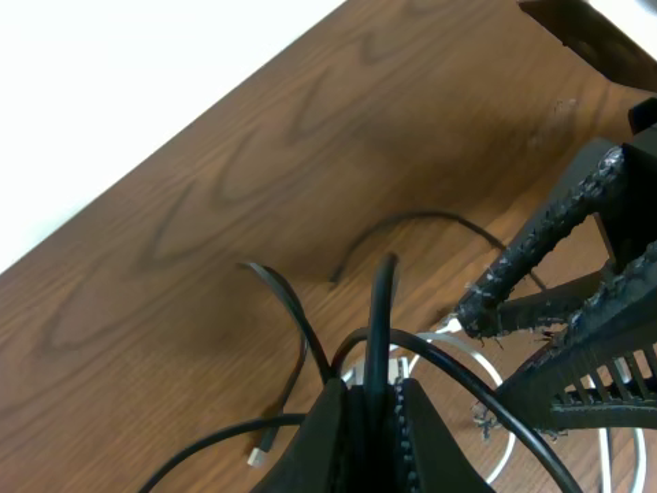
(1) Would the surface at (619, 422) be more than 6 inches from the camera in this shot? (yes/no)
Solution: no
(2) Would the surface at (503, 371) be more than 30 inches from the camera in this shot? (yes/no)
Solution: no
(3) Would the surface at (440, 143) be more than 10 inches from the camera in this shot? (yes/no)
Solution: yes
(4) Would the surface at (44, 211) be more than 40 inches from the camera in this shot? (yes/no)
Solution: no
(5) Would the surface at (159, 125) be more than 47 inches from the camera in this shot? (yes/no)
Solution: no
(6) Would the surface at (199, 380) be more than 20 inches from the camera in this shot? (yes/no)
Solution: no
(7) Guess how far the surface at (58, 456) is from the lens. No need to be exact.
Solution: 15 inches
(8) Find the real distance, not the image one, between the surface at (159, 125) and the surface at (440, 143). No need to be exact.
Solution: 12 inches
